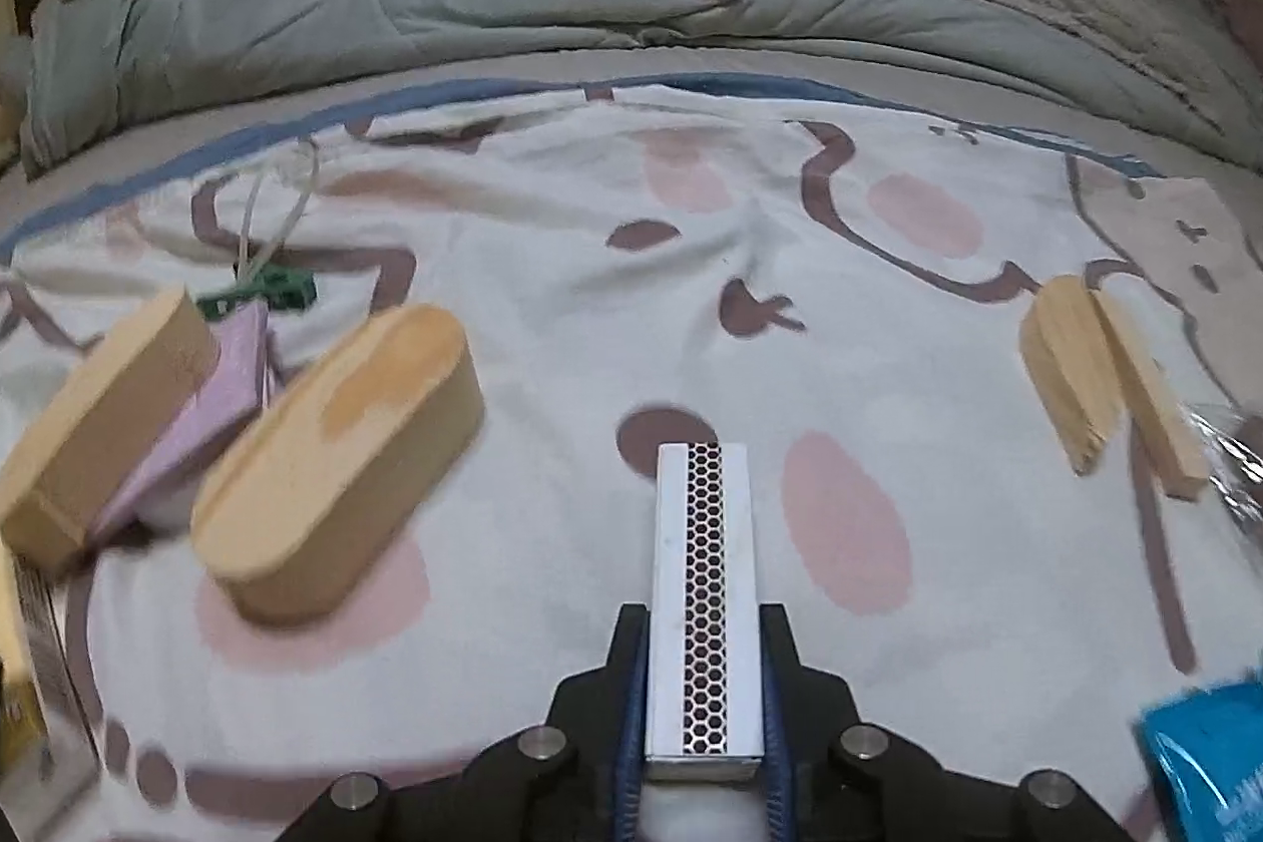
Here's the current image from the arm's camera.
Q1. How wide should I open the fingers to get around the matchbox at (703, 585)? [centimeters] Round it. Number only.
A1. 2

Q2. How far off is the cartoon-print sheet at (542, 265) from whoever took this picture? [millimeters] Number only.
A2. 179

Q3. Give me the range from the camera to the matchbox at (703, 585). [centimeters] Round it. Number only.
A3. 12

